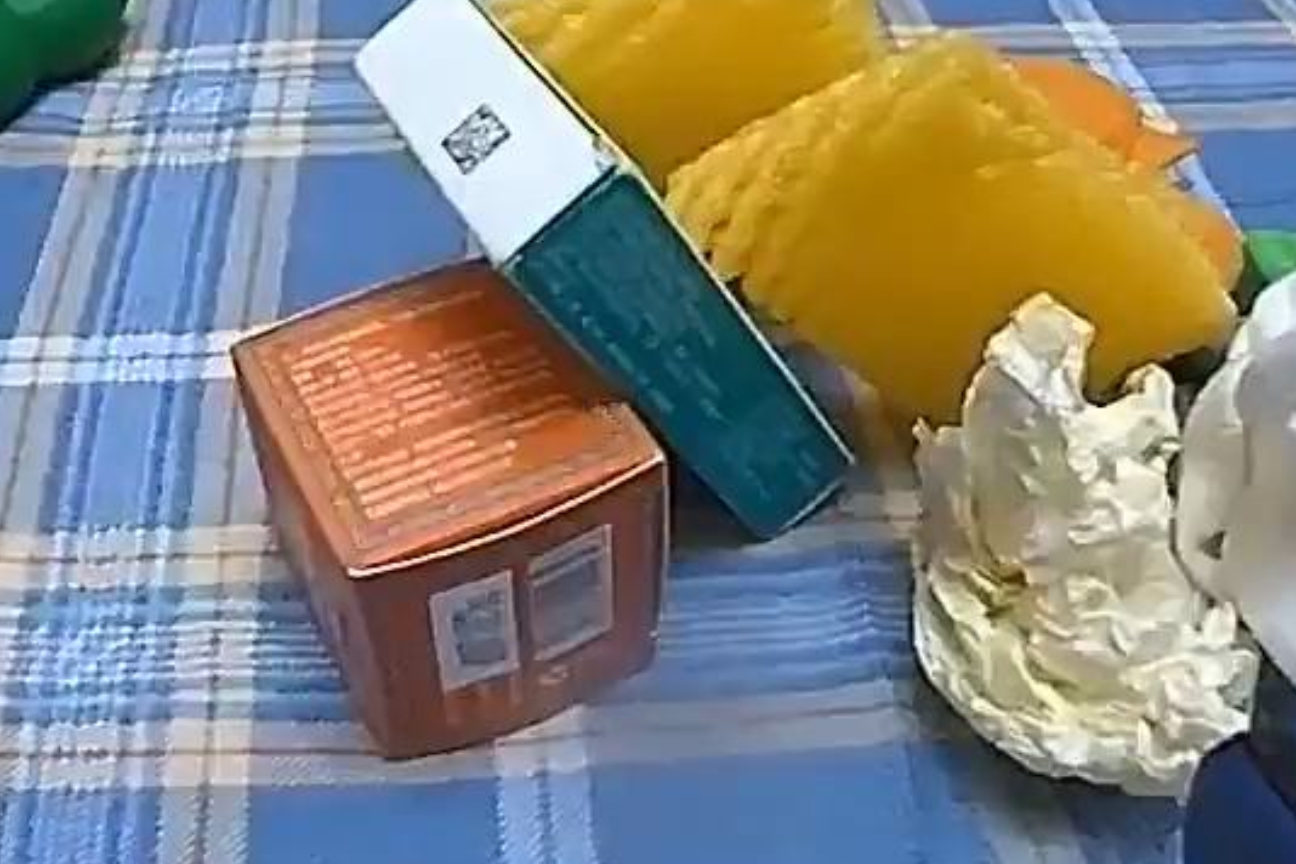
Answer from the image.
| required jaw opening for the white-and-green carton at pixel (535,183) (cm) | 1.9 |
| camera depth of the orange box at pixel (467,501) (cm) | 18.2 |
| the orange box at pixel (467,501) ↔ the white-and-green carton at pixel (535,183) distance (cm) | 4.0 |
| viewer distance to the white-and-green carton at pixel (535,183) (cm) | 17.2 |
